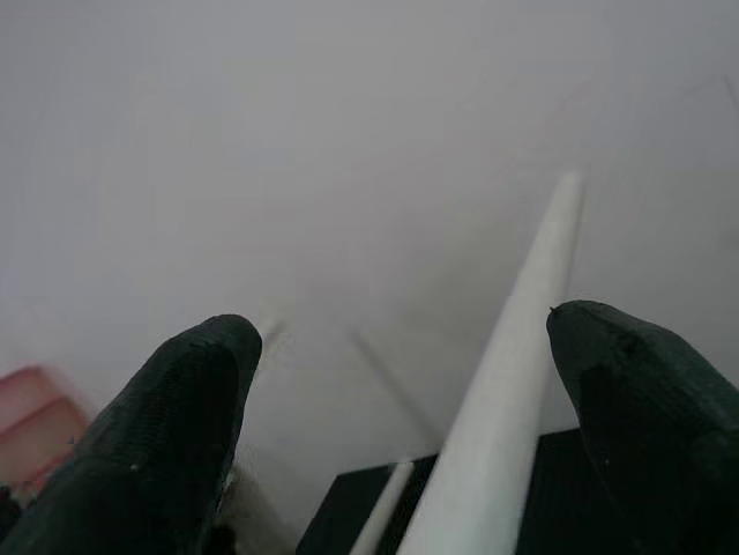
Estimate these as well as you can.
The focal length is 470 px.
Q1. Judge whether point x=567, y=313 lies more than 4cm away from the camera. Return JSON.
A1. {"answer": true}

